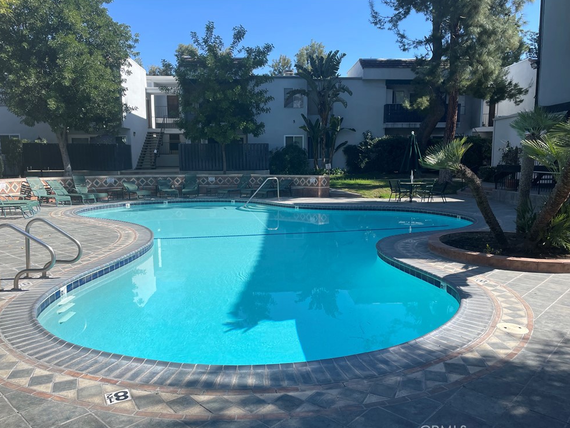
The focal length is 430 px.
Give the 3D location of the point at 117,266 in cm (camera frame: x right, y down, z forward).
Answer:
(-338, 106, 861)

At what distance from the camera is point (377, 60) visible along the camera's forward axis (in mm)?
28267

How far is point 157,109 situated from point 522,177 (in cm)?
3188

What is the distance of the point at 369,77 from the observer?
27.6m

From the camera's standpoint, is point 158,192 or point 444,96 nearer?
point 158,192

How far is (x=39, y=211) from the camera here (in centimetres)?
1550

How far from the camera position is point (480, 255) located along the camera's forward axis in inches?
317

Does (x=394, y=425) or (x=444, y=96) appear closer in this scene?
(x=394, y=425)

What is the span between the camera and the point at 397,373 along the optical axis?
4.03m

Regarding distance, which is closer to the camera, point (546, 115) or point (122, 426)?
point (122, 426)

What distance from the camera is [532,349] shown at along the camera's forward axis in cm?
447

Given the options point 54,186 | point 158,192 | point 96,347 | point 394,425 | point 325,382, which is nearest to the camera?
point 394,425

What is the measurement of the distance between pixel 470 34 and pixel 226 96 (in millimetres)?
11480

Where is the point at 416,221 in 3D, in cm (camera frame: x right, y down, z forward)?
(443, 24, 1448)

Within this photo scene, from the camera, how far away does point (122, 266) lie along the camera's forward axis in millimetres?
8807

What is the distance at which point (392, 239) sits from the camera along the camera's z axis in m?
10.9

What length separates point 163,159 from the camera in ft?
107

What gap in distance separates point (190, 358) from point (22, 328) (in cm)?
203

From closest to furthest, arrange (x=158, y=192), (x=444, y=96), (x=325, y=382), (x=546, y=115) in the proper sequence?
(x=325, y=382)
(x=546, y=115)
(x=158, y=192)
(x=444, y=96)

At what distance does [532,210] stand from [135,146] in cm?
2665

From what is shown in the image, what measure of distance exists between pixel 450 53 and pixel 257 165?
11.2 m

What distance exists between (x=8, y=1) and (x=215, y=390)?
20045 mm

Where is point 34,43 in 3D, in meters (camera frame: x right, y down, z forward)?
(-11.68, -7.95, 20.05)
